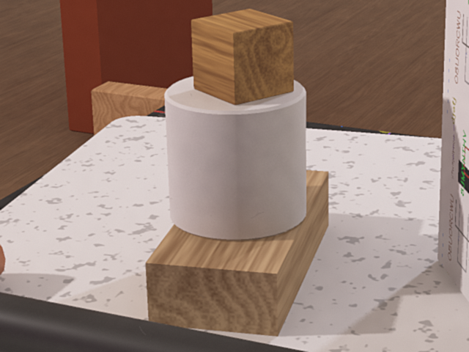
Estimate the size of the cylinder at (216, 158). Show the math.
True size ≈ 6.2 cm
Edge pixels: (168, 158), (305, 158)
Size in the image = 305 - 168 = 137 px
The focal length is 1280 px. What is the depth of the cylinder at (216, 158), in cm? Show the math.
Distance from the camera = focal length × true size / size in the image = 1280 × 6.2 / 137 = 57.9 cm
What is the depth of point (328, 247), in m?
0.63
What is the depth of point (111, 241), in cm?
64.3
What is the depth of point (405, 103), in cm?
311.8
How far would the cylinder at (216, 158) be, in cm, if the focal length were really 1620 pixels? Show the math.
Distance from the camera = focal length × true size / size in the image = 1620 × 6.2 / 137 = 73.3 cm
